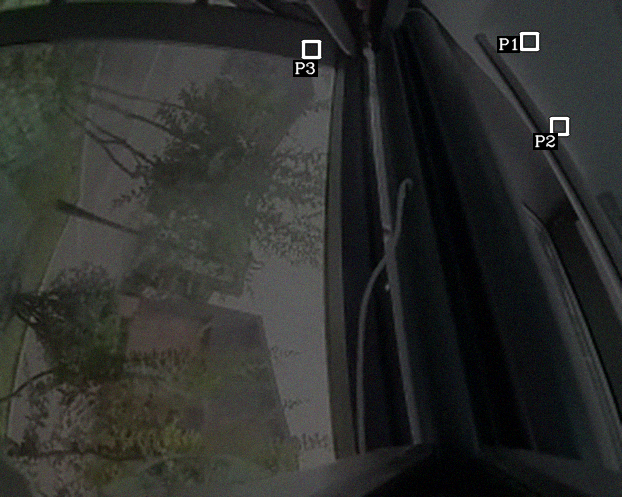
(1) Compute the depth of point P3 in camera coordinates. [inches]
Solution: About 16.5 inches
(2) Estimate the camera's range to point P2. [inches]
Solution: About 18.6 inches
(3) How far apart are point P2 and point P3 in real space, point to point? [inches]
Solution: About 18.1 inches
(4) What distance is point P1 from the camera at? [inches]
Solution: About 14.8 inches
